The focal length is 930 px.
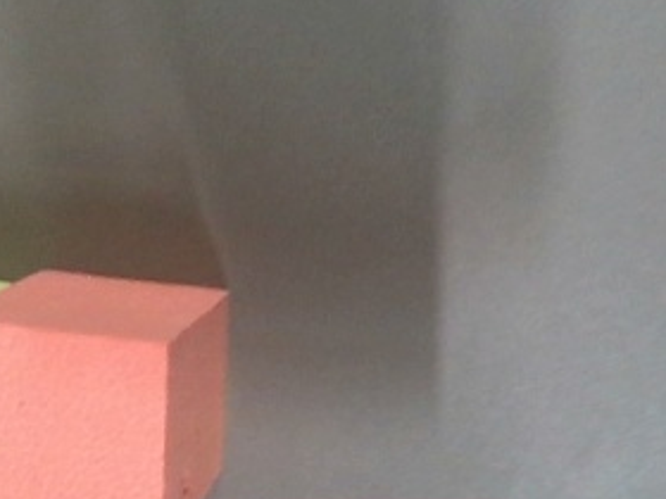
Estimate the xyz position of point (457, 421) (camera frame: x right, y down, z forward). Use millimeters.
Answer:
(39, 53, 280)

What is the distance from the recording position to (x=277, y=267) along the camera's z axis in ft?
0.924

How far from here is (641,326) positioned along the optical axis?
267 millimetres

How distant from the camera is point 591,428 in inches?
10.79

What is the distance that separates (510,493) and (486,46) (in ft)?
0.440

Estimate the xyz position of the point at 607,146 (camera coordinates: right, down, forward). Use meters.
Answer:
(0.078, -0.029, 0.261)

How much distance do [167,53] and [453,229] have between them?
0.096m

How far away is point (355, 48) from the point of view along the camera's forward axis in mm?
269

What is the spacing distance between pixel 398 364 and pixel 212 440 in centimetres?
6.1

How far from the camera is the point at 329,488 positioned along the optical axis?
29.0cm

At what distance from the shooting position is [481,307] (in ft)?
0.898

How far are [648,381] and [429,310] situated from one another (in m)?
0.069

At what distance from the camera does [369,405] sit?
11.17 inches

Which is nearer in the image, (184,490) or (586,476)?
(184,490)

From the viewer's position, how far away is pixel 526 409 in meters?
0.276

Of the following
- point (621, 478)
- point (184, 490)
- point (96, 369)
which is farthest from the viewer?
point (621, 478)

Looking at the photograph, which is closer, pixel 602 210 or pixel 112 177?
pixel 602 210

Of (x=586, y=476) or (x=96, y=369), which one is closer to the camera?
(x=96, y=369)

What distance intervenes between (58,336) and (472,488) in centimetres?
13.4

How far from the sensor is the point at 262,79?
27.4 cm

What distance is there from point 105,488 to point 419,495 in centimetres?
10.2

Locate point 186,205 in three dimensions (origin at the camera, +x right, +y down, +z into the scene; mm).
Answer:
(-43, -12, 283)

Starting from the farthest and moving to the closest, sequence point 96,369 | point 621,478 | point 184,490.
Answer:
point 621,478, point 184,490, point 96,369
